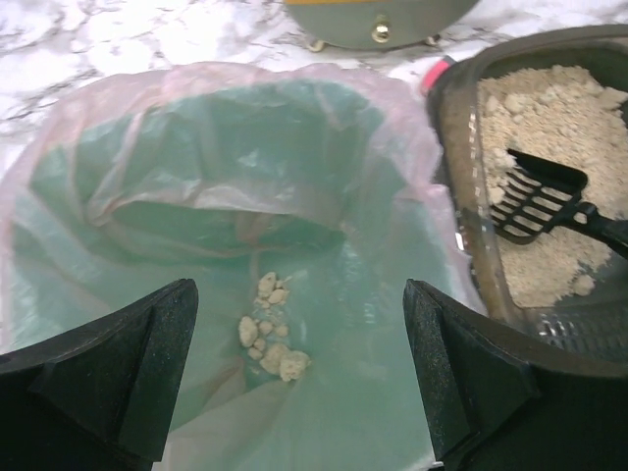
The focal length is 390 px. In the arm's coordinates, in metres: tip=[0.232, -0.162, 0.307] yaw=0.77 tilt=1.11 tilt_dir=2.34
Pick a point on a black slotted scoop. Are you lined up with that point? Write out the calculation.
Black slotted scoop: at (542, 200)
Going straight down, the gripper lands at: (311, 316)
Error right in the picture ≈ 0.252 m
Error up in the picture ≈ 0.122 m
Picture right, in the arm's axes = (cos(yaw), sin(yaw)) = (cos(0.77), sin(0.77)) = (0.718, 0.696)
Picture up, in the arm's axes = (-sin(yaw), cos(yaw)) = (-0.696, 0.718)
Move = error right × picture right + error up × picture up = 0.252 × (0.718, 0.696) + 0.122 × (-0.696, 0.718) = (0.096, 0.263) m
Target = tip + move = (0.232, -0.162) + (0.096, 0.263) = (0.328, 0.101) m
Length of the move = √(0.096² + 0.263²) = 0.280 m
Lined up (within 0.02 m)? 0.280 ≥ 0.02, so no
